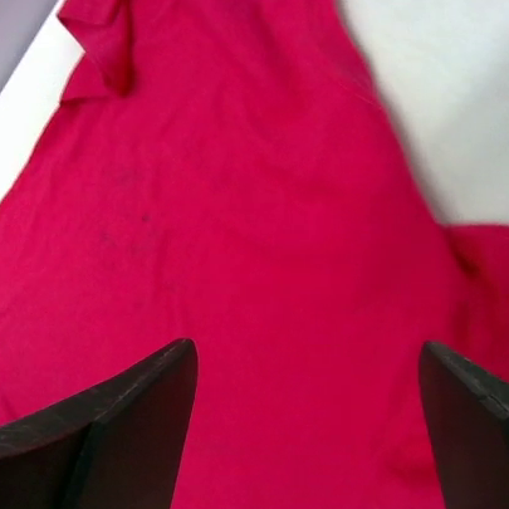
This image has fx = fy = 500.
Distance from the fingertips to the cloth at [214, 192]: 244 mm.
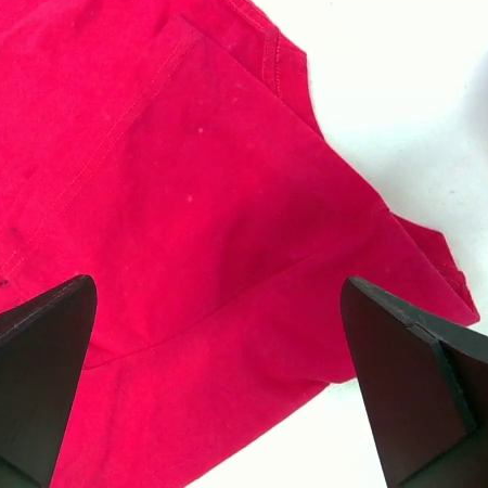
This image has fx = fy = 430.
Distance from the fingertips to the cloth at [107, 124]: 150 mm.
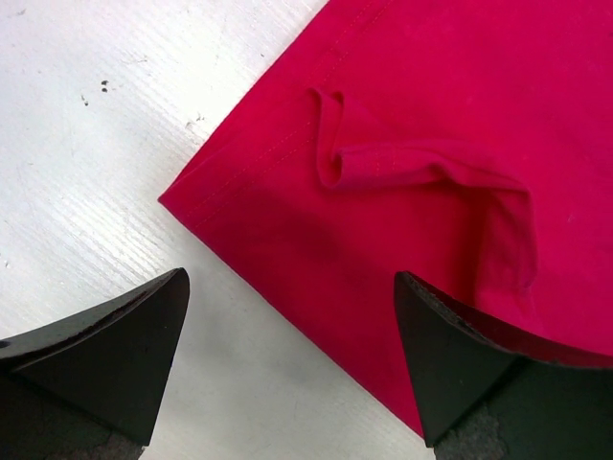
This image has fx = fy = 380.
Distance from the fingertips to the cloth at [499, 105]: 134 mm.
